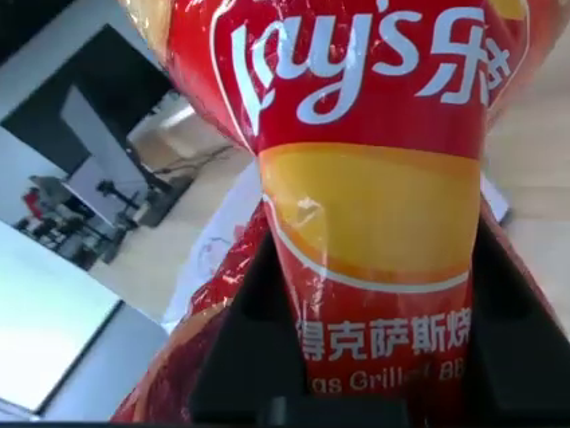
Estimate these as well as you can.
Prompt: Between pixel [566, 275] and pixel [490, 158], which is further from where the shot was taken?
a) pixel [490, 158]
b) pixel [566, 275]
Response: a

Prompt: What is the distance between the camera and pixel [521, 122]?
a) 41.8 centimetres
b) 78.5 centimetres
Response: a

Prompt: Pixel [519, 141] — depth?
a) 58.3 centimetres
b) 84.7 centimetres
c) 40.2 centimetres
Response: c

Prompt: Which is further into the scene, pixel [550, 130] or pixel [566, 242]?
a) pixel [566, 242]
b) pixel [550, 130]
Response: b

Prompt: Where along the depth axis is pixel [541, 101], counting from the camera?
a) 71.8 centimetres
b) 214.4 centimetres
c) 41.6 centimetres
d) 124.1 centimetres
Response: c

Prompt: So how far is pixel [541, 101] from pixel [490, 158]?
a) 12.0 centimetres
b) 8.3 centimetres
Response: b

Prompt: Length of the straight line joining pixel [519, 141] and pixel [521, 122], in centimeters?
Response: 3.0 centimetres

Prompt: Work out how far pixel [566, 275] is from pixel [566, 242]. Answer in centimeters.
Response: 2.9 centimetres

